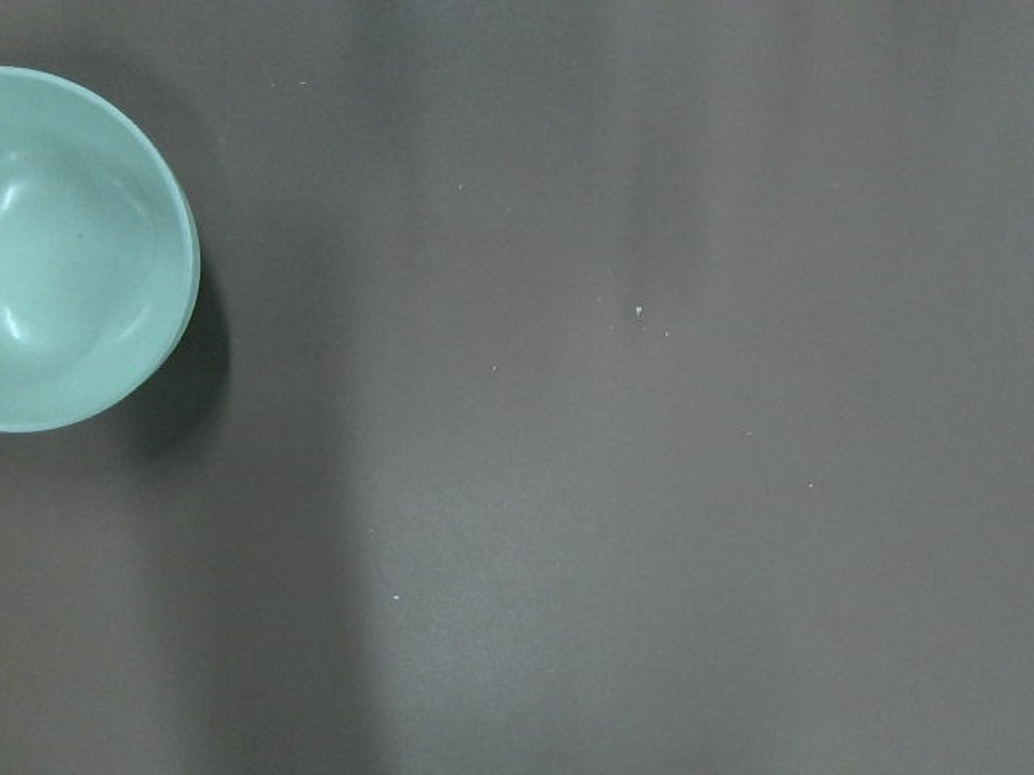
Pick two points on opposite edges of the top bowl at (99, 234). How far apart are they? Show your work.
Real span: about 11.7 cm
Opposite edges: (100, 99), (100, 410)
Span in pixels = 410 - 99 = 311 px
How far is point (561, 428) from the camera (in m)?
0.356
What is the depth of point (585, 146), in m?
0.345
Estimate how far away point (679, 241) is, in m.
0.352
